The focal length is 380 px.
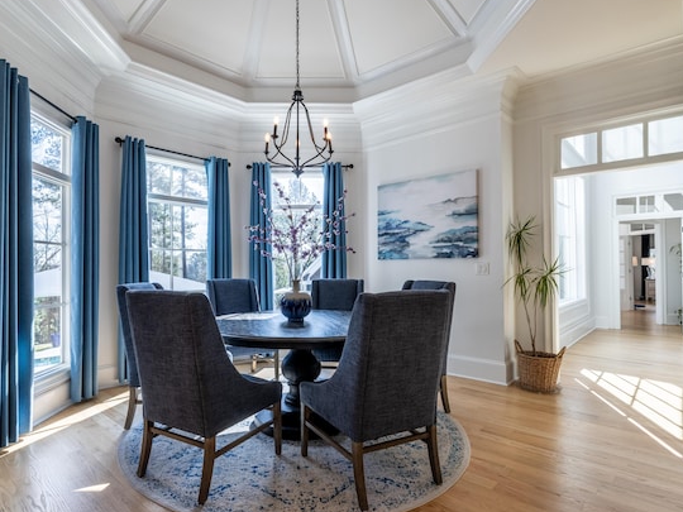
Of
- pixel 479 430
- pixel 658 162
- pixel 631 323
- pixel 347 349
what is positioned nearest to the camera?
pixel 347 349

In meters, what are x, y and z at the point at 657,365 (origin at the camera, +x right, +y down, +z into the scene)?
(3.41, 1.19, 4.13)

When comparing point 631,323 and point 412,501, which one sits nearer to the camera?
point 412,501

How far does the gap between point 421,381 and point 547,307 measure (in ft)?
7.97

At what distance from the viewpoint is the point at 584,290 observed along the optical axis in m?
6.29

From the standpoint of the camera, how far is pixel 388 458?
2.17 m

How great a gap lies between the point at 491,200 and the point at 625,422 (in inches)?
81.3

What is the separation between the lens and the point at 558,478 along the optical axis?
197 cm

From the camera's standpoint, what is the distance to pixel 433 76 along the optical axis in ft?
12.1

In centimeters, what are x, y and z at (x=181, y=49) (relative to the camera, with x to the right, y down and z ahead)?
(-154, -198, 366)

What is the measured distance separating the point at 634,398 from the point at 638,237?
398 inches

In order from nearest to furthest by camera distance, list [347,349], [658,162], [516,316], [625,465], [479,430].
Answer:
[347,349]
[625,465]
[479,430]
[658,162]
[516,316]

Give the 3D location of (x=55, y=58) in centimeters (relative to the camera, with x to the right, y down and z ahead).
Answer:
(-219, -151, 289)

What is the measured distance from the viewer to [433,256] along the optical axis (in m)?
4.00

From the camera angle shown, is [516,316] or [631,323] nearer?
[516,316]

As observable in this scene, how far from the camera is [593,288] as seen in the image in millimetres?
6506

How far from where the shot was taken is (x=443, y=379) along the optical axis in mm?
2885

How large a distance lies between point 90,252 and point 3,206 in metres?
0.91

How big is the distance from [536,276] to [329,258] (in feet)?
7.17

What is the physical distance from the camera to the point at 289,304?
8.29 ft

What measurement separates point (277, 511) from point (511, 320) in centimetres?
287

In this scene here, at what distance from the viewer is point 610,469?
2061 millimetres

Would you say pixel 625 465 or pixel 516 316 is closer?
pixel 625 465
